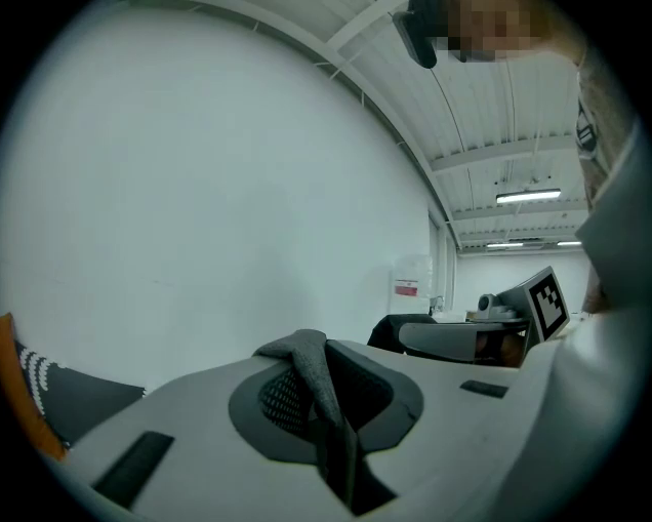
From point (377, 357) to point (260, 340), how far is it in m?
0.569

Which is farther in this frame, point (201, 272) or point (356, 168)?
point (356, 168)

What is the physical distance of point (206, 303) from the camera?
0.412 meters

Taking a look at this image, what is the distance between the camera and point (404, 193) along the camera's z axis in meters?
1.416

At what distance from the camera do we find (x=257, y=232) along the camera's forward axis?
534 millimetres

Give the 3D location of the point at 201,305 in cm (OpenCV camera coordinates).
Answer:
(-39.2, 13.9, 40.1)

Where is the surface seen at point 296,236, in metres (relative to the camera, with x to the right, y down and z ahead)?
(-0.122, -0.103, 0.637)

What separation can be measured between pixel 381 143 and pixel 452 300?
4371mm

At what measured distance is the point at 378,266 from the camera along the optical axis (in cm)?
101.8

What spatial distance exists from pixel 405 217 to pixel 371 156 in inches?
25.66

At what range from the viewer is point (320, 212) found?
2.362ft

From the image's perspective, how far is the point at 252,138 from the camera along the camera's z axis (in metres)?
0.508

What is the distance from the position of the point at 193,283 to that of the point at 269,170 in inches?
19.81

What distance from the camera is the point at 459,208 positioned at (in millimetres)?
2624

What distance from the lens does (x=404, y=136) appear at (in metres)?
1.287

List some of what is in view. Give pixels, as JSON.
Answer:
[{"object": "backpack", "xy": [310, 373]}]

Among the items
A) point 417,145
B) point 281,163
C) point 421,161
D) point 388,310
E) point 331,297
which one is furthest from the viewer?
point 421,161

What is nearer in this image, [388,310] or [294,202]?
[294,202]
